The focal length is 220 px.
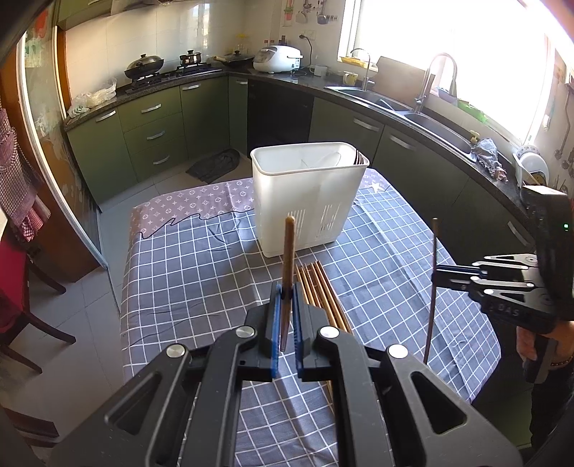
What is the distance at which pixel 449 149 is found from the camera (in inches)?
23.58

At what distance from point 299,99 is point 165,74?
3.991ft

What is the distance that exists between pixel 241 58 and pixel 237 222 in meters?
1.772

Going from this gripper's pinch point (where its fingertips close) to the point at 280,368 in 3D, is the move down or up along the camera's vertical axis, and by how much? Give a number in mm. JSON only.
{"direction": "down", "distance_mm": 127}

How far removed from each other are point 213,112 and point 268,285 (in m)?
1.679

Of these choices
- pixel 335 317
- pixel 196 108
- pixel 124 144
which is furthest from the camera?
pixel 196 108

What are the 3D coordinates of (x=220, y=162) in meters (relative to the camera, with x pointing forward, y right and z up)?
(1.781, -0.565, 0.632)

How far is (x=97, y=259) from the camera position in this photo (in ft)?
3.092

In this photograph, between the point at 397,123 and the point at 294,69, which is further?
the point at 294,69

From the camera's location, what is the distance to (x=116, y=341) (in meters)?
0.772

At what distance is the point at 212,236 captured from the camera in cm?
36.1

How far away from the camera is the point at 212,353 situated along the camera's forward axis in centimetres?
6.2

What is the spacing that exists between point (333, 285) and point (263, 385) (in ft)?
0.573

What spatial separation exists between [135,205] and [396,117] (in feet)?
5.774

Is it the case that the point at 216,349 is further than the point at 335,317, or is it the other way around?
the point at 335,317

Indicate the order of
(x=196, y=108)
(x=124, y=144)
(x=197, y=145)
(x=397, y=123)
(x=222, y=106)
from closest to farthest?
(x=397, y=123) < (x=124, y=144) < (x=196, y=108) < (x=222, y=106) < (x=197, y=145)

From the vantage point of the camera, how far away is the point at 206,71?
1268 millimetres

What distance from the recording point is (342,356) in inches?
2.40

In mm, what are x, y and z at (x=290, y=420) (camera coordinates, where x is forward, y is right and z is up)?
(189, 6, -215)

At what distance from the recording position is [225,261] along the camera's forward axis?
331mm

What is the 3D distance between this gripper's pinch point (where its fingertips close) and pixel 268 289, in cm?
18.2

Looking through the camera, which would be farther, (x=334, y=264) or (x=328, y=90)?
(x=328, y=90)

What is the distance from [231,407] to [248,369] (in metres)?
0.019

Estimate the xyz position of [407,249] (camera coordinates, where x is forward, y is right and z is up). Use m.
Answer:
(0.377, 0.233, -0.026)

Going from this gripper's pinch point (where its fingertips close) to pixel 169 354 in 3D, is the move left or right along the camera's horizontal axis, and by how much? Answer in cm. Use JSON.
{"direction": "left", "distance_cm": 3.8}

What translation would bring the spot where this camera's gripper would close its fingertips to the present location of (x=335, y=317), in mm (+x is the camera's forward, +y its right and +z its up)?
(152, 69, -77)

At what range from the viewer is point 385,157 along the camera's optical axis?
2.726 feet
